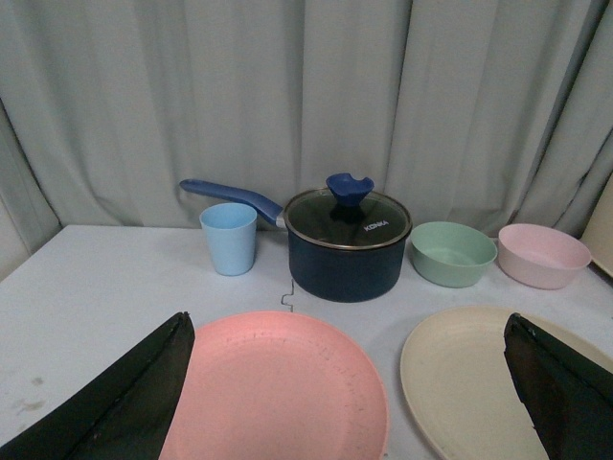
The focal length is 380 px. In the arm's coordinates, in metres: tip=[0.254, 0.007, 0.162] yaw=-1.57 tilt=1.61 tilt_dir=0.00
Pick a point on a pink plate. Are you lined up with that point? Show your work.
Pink plate: at (282, 387)
Going straight down, the gripper lands: below the picture
Gap right in the picture ≈ -0.023 m
Gap up in the picture ≈ 0.190 m
Picture right, in the arm's axes = (cos(yaw), sin(yaw)) = (cos(-1.57), sin(-1.57)) = (0.001, -1.000)
Picture up, in the arm's axes = (-sin(yaw), cos(yaw)) = (1.000, 0.001)
Move = gap right × picture right + gap up × picture up = -0.023 × (0.001, -1.000) + 0.190 × (1.000, 0.001) = (0.190, 0.023) m
Goal = tip + move = (0.254, 0.007) + (0.190, 0.023) = (0.444, 0.030) m
Distance to move = √(0.190² + 0.023²) = 0.191 m
Lined up (within 0.02 m)? 0.191 ≥ 0.02, so no
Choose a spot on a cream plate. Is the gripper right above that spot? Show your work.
Cream plate: at (463, 400)
Going straight down, the gripper lands: below the picture
Gap right in the picture ≈ 0.156 m
Gap up in the picture ≈ 0.174 m
Picture right, in the arm's axes = (cos(yaw), sin(yaw)) = (cos(-1.57), sin(-1.57)) = (0.001, -1.000)
Picture up, in the arm's axes = (-sin(yaw), cos(yaw)) = (1.000, 0.001)
Move = gap right × picture right + gap up × picture up = 0.156 × (0.001, -1.000) + 0.174 × (1.000, 0.001) = (0.174, -0.156) m
Goal = tip + move = (0.254, 0.007) + (0.174, -0.156) = (0.428, -0.149) m
Distance to move = √(0.174² + (-0.156)²) = 0.234 m
Lined up (within 0.02 m)? 0.234 ≥ 0.02, so no
